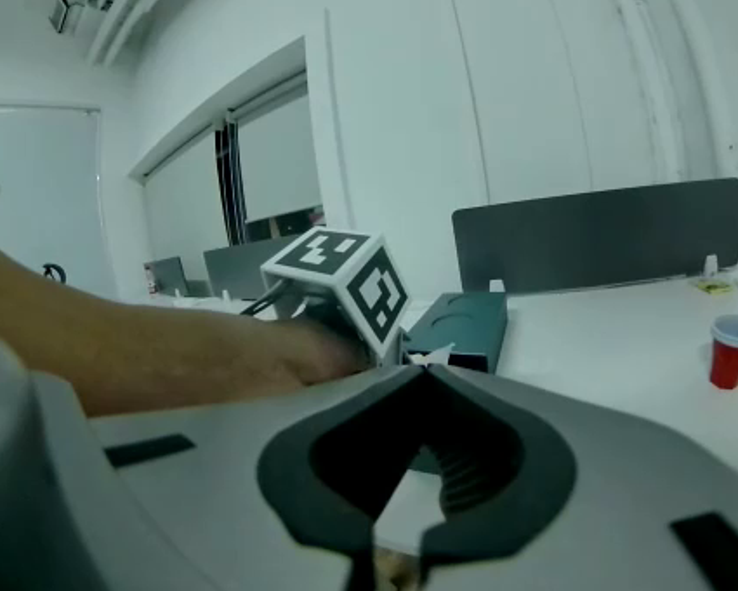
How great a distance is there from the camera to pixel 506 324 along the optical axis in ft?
1.675

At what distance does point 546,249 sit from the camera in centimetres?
53.7

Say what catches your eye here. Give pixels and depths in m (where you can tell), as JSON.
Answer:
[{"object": "red cup", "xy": [730, 357]}, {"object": "dark teal box", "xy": [459, 327], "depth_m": 0.437}]

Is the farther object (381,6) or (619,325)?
(381,6)

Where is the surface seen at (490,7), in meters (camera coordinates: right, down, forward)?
(0.314, -0.844, 0.430)

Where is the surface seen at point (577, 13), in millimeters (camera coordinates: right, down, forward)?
(555, -792, 316)

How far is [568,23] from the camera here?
0.345m

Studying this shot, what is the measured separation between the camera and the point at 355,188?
84.6cm

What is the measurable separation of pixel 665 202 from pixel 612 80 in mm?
387

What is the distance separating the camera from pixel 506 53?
473 mm

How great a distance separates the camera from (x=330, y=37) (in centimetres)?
69.4

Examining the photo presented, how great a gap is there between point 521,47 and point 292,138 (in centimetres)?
102.6

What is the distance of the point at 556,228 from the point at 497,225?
5.82 inches

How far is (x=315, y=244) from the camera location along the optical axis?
19.9 cm

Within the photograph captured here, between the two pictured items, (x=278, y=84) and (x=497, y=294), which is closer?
(x=497, y=294)

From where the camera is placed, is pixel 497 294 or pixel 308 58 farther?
pixel 308 58

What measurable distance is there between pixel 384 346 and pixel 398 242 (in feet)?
2.252

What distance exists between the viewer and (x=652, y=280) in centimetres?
42.9
